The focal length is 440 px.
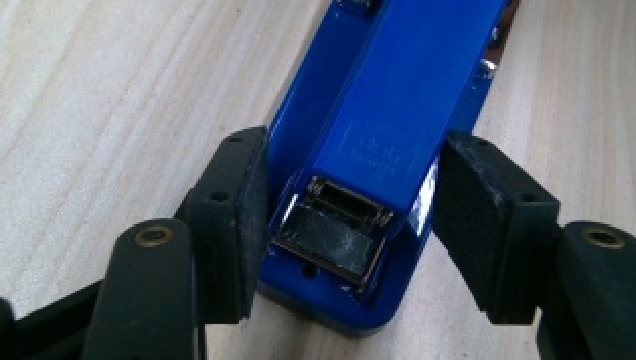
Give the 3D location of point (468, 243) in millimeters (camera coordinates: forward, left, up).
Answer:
(81, -28, -12)

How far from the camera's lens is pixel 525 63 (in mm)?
154

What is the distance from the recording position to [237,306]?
0.251 ft

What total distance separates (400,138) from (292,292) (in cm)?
4.7

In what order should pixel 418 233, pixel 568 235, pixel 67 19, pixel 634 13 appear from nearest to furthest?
pixel 568 235
pixel 418 233
pixel 67 19
pixel 634 13

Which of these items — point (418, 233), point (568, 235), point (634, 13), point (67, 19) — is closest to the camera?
point (568, 235)

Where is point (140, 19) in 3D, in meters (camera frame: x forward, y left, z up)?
(0.134, 0.054, 0.050)

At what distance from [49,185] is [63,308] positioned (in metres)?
0.06

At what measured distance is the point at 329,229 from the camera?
0.11 meters

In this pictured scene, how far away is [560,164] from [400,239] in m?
0.07

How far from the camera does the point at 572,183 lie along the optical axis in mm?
141

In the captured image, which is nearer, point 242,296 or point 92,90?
point 242,296

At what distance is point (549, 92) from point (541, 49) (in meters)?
0.02

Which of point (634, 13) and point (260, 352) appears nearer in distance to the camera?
point (260, 352)

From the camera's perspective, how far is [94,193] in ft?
0.38

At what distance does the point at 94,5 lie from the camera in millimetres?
133

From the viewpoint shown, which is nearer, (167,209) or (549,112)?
(167,209)

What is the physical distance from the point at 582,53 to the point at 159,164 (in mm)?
154

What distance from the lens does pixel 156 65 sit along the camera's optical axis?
0.13 metres

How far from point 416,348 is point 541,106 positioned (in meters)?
0.09

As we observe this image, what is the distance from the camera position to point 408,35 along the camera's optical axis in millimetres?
89

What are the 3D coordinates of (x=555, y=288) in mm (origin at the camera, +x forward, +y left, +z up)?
(69, -37, -17)

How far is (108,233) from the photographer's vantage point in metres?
0.11
